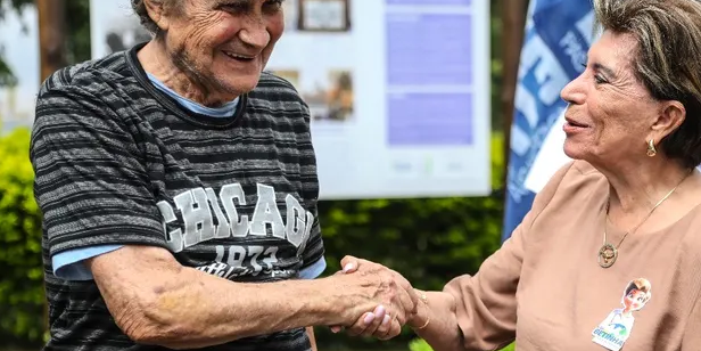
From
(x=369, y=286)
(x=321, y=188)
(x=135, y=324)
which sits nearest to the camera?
(x=135, y=324)

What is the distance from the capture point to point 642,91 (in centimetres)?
216

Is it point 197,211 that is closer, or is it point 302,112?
point 197,211

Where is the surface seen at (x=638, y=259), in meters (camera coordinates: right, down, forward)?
(0.63, 0.18, 2.12)

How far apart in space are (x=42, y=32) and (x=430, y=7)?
2.10m

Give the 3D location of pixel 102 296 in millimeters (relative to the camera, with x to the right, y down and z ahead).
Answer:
(-470, 231, 1940)

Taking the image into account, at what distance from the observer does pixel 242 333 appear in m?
1.96

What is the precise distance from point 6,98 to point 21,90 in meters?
0.29

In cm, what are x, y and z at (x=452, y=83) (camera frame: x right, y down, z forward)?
(53, -48, 514)

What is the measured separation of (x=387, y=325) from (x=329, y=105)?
2.90 metres

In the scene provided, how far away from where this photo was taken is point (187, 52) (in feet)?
6.99

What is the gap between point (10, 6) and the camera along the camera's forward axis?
936cm

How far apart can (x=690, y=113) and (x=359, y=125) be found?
3.00m

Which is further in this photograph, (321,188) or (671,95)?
(321,188)

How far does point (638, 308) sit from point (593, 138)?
1.32ft

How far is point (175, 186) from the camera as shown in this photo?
2.04 meters

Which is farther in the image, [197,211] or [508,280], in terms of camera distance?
[508,280]

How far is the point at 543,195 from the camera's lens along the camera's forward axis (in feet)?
8.32

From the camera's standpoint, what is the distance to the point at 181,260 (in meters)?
2.03

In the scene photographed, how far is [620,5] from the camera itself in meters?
2.21

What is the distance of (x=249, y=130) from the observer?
7.28ft

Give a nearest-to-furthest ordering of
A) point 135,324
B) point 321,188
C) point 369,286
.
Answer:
1. point 135,324
2. point 369,286
3. point 321,188

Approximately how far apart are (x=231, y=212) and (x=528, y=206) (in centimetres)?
209
